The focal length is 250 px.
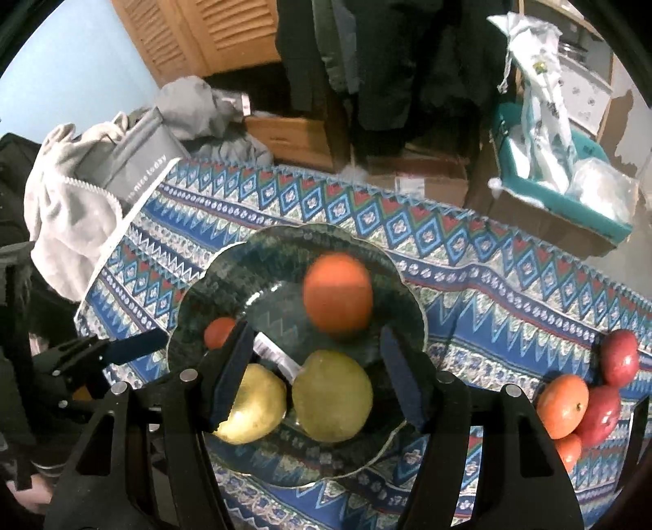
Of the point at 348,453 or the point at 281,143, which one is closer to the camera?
the point at 348,453

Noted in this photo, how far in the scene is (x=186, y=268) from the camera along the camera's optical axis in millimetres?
324

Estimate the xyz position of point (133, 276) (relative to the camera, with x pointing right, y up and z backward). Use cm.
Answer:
(-29.8, -2.1, -33.3)

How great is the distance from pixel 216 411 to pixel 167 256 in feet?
1.121

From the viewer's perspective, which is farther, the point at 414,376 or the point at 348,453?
the point at 348,453

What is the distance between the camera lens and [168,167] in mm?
428

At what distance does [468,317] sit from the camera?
0.179m

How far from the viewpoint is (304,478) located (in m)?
0.168

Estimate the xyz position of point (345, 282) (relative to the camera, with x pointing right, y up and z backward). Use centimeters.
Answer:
(2.4, -1.5, -19.5)

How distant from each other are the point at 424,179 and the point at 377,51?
0.339m

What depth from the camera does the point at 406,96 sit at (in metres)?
0.374

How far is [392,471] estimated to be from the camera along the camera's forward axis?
139 mm

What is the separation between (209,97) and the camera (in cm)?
57.3

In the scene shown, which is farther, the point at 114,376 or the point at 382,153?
the point at 382,153

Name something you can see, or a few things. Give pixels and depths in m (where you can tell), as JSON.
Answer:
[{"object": "teal bin", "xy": [571, 196]}, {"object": "patterned blue tablecloth", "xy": [469, 261], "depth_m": 0.207}, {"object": "grey bag", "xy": [134, 163], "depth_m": 0.386}, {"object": "pale grey towel", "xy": [64, 204]}]

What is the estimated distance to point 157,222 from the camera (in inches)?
14.72

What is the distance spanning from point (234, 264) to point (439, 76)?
511mm

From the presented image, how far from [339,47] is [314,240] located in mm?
386
